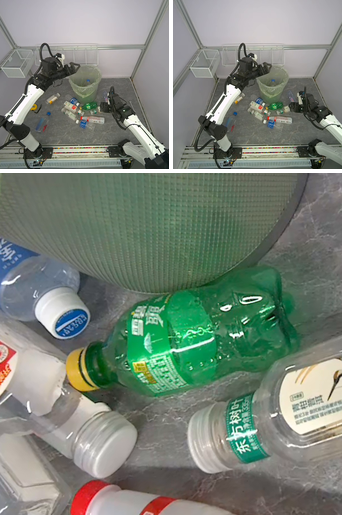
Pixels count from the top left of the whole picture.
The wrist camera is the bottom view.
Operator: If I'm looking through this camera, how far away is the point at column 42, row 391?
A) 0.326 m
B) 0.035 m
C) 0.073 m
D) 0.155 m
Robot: A
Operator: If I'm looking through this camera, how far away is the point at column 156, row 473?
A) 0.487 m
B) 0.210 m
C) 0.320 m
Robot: C
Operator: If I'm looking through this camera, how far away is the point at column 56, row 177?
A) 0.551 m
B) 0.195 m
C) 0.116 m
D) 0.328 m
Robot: B
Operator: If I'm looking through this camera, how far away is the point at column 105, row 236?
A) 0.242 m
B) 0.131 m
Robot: A
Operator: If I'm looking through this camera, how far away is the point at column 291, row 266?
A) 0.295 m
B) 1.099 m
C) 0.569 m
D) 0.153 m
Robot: A
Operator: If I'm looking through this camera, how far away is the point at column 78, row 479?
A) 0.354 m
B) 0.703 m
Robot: A
